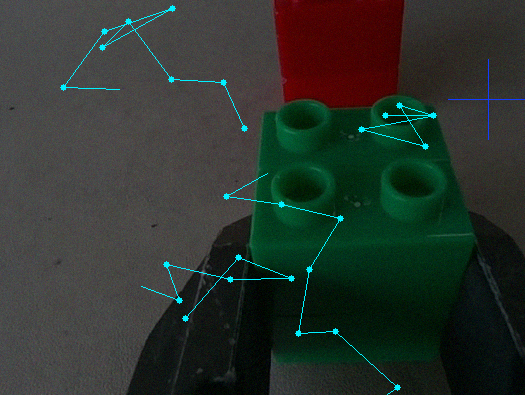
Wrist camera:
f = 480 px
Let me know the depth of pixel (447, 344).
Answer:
I'd estimate 8.2 cm.
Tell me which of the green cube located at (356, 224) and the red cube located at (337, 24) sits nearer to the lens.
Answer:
The green cube, by the look of it.
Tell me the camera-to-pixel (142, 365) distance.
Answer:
6.8 cm, roughly.
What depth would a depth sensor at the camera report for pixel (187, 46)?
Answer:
Close to 17.4 cm.
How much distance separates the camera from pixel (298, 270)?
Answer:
It's roughly 7.4 cm from the lens.
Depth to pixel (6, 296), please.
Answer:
About 11.2 cm.
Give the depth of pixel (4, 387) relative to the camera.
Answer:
Around 9.7 cm.
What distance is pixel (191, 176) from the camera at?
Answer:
Approximately 12.9 cm.
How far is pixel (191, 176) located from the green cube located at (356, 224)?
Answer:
Best guess: 6.8 cm.
